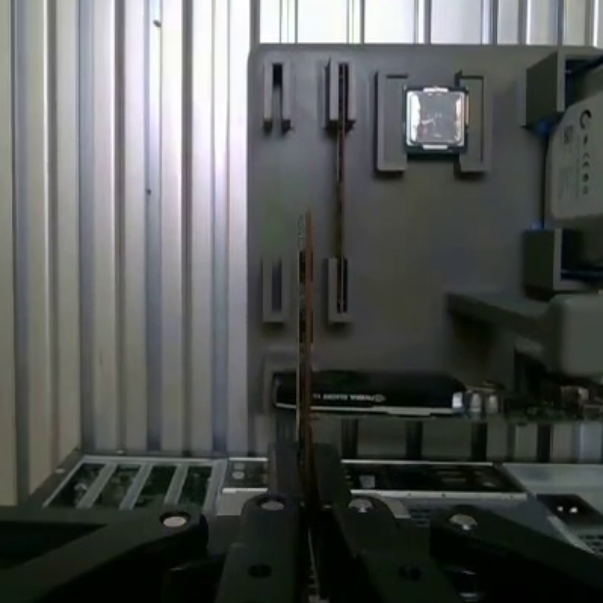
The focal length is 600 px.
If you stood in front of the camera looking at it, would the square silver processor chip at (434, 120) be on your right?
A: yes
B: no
B
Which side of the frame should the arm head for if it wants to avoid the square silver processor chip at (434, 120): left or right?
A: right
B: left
B
